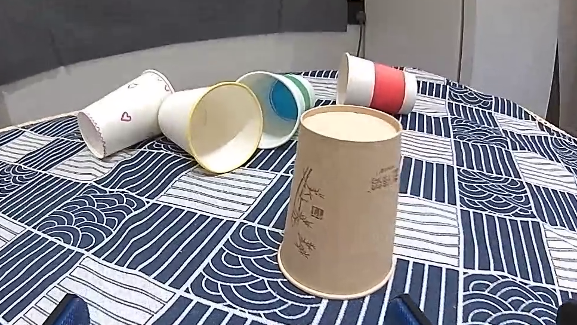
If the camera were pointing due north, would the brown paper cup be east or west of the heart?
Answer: east
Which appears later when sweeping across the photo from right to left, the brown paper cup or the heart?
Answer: the heart
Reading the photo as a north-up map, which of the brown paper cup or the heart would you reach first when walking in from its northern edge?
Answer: the heart
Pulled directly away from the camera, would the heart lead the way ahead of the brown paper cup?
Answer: yes
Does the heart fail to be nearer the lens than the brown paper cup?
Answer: yes
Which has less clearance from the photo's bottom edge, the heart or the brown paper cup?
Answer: the brown paper cup
